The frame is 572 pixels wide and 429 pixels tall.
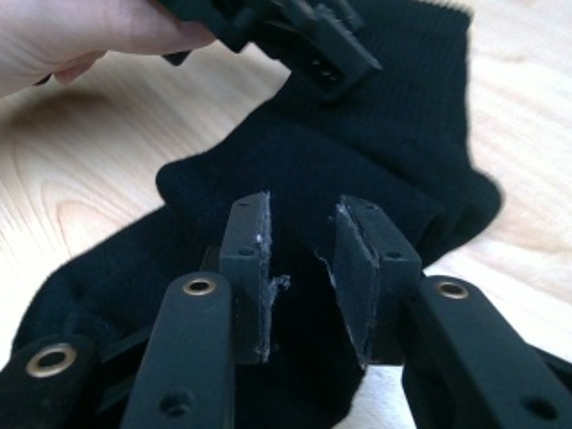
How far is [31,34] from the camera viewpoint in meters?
0.130

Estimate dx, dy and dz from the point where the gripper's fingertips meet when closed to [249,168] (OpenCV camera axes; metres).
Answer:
(-0.018, -0.024, 0.035)

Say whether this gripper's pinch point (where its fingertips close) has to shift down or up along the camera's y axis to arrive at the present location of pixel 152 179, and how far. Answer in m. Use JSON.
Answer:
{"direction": "up", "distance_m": 0.021}

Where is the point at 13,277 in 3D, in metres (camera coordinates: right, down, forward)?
(-0.101, 0.024, 0.139)

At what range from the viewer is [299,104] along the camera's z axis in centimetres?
16.9

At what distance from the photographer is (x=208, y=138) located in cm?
17.8

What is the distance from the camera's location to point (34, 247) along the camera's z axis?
0.146m

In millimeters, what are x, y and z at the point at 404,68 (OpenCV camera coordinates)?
(57, -70, 188)

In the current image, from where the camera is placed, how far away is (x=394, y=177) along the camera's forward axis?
0.144 m

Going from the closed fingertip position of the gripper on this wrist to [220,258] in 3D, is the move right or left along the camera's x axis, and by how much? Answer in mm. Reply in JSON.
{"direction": "left", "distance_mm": 17}

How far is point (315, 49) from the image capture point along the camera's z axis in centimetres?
13.8

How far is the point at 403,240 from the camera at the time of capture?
77mm

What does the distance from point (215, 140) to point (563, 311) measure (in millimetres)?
152

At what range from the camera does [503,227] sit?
156 mm

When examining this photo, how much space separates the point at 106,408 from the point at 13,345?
85 millimetres

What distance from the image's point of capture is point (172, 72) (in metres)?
0.204

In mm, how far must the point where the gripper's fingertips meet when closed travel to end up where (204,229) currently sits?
35

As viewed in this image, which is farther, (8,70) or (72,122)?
(72,122)

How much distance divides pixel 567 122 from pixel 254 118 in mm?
150

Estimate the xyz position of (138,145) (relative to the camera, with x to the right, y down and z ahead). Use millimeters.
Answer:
(-68, -32, 175)

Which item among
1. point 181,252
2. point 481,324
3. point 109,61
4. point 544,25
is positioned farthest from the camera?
point 544,25

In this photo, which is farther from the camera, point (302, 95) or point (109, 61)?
point (109, 61)

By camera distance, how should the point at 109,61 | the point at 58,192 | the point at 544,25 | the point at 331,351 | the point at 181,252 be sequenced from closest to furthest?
the point at 331,351
the point at 181,252
the point at 58,192
the point at 109,61
the point at 544,25

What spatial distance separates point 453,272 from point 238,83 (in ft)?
0.445

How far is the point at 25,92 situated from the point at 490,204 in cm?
22.5

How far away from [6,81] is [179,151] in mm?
70
